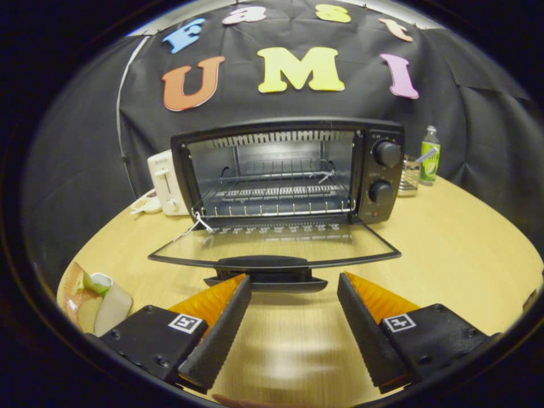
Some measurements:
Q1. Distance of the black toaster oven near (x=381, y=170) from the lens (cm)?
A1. 21.0cm

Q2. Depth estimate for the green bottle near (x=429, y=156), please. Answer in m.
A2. 0.307m

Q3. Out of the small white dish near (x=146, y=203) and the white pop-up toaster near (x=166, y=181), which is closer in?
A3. The white pop-up toaster

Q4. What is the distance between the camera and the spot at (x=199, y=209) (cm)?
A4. 29.6cm

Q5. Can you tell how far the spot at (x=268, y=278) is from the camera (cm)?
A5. 14.9cm

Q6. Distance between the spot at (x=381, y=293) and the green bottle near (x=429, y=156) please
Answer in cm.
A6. 43.3cm

